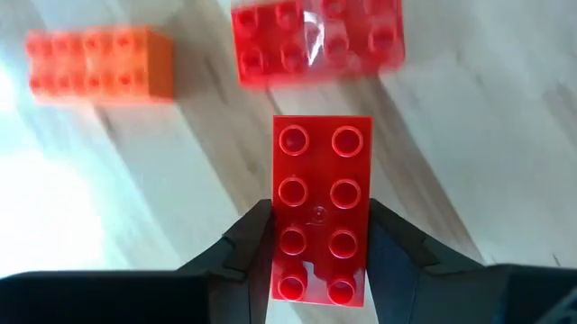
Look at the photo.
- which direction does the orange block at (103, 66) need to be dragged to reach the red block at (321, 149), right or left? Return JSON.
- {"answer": "right"}
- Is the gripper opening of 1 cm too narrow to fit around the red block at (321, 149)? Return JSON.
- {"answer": true}
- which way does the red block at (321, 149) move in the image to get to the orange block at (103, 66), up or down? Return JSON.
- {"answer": "up"}
